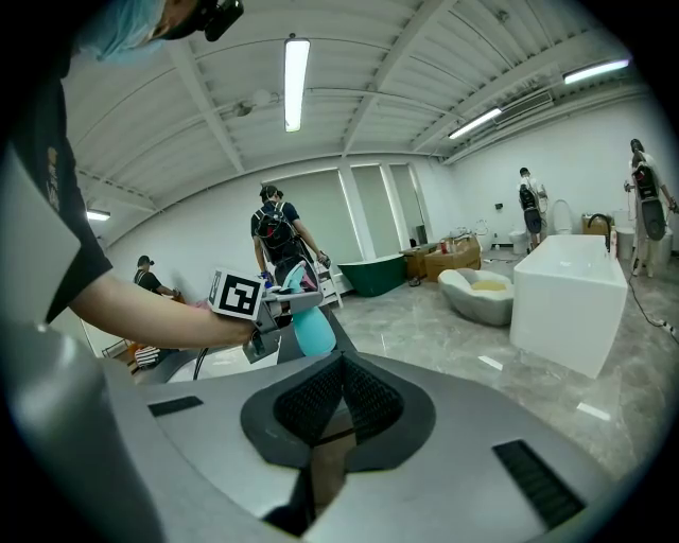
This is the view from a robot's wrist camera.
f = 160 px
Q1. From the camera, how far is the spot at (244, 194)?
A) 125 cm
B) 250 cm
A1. B

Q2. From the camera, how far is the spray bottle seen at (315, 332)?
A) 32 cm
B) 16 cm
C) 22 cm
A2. A

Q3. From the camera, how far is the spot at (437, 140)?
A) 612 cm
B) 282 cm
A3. B

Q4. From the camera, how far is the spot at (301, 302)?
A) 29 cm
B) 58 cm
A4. A

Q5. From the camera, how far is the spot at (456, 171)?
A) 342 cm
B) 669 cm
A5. A

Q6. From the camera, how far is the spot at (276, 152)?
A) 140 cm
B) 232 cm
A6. B

